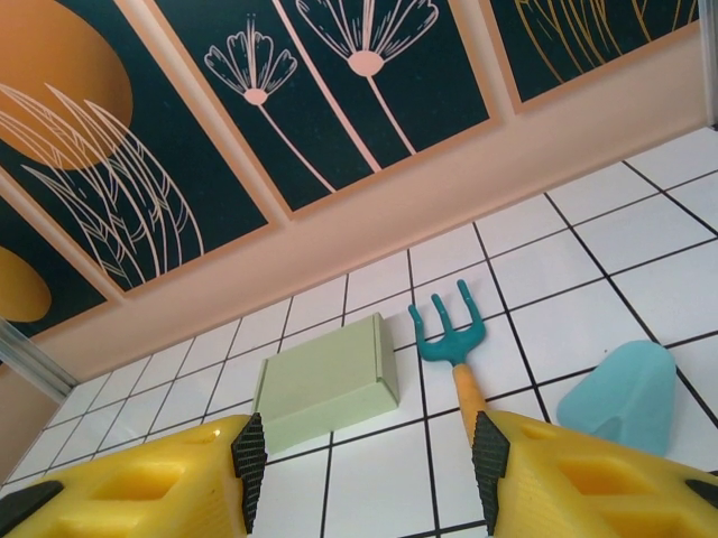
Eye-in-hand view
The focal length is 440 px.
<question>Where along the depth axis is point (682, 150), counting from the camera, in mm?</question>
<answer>Approximately 520 mm.</answer>
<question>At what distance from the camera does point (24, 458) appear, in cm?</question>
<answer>Approximately 72.0 cm.</answer>
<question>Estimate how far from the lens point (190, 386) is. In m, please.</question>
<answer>Approximately 0.644 m.</answer>
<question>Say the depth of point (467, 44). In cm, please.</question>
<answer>Approximately 53.4 cm.</answer>
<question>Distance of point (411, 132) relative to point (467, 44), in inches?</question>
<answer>Approximately 4.9 in.</answer>
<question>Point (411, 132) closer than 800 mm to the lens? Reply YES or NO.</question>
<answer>YES.</answer>
